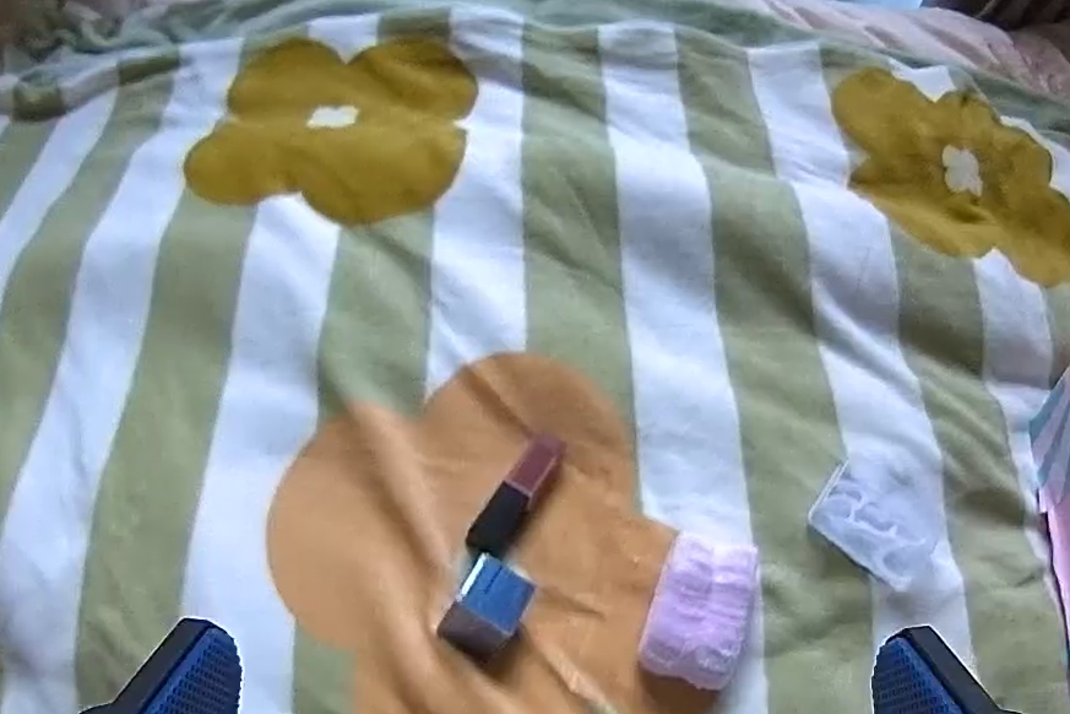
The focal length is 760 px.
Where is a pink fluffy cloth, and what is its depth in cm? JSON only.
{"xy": [705, 596], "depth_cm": 38.9}
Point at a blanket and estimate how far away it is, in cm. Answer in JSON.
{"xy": [201, 308], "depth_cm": 49.2}
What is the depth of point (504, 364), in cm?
49.3
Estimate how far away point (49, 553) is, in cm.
38.7
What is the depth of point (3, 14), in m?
0.680
